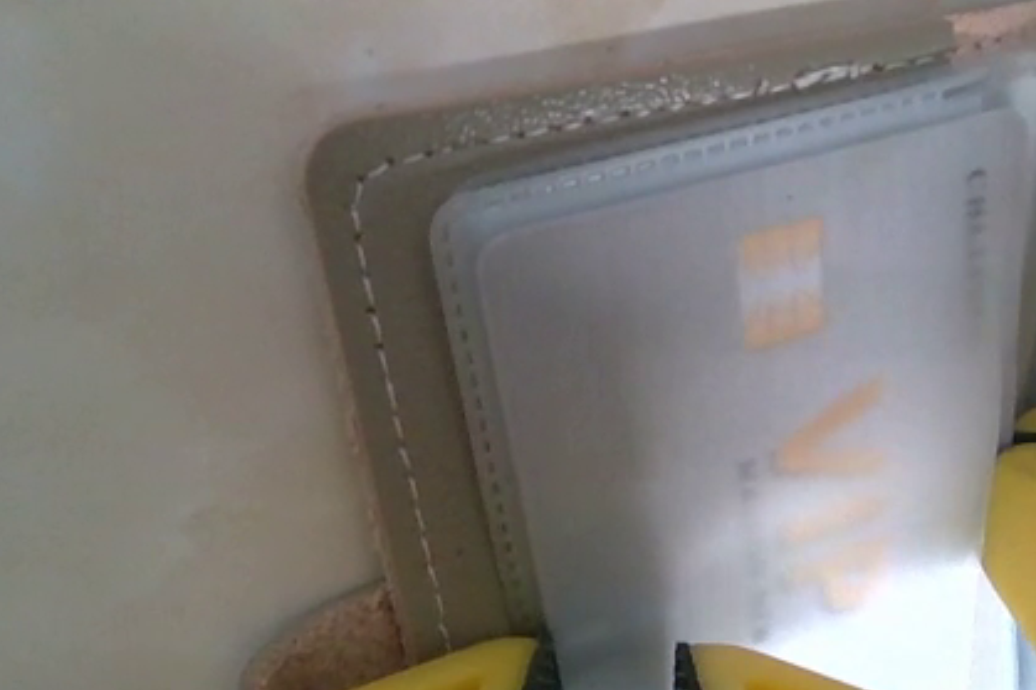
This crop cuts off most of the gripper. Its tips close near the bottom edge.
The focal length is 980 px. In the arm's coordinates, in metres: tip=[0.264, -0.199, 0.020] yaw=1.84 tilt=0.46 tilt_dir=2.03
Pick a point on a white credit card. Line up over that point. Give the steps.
White credit card: at (797, 401)
Spot straight below the gripper: (616, 685)
Error right in the picture: about 0.018 m
Error up in the picture: about 0.027 m
Picture right, in the arm's axes = (cos(yaw), sin(yaw)) = (cos(1.84), sin(1.84)) = (-0.266, 0.964)
Picture up, in the arm's axes = (-sin(yaw), cos(yaw)) = (-0.964, -0.266)
Move = error right * picture right + error up * picture up = 0.018 * (-0.266, 0.964) + 0.027 * (-0.964, -0.266) = (-0.031, 0.010) m
New position = tip + move = (0.264, -0.199) + (-0.031, 0.010) = (0.233, -0.189) m
Length of the move = sqrt((-0.031)^2 + 0.010^2) = 0.033 m
Lined up to begin with (within 0.02 m)? 0.033 >= 0.02, so no
